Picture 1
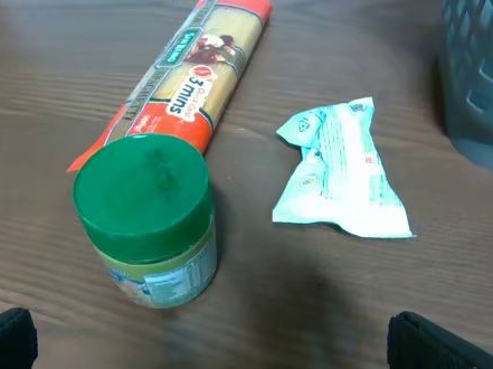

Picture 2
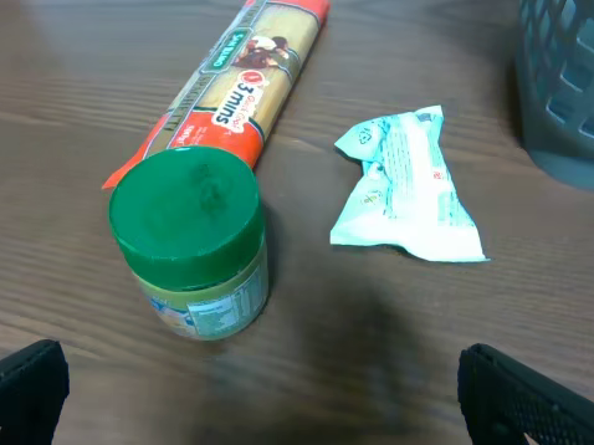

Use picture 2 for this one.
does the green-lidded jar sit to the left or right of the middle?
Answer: left
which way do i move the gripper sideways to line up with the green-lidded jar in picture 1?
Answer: left
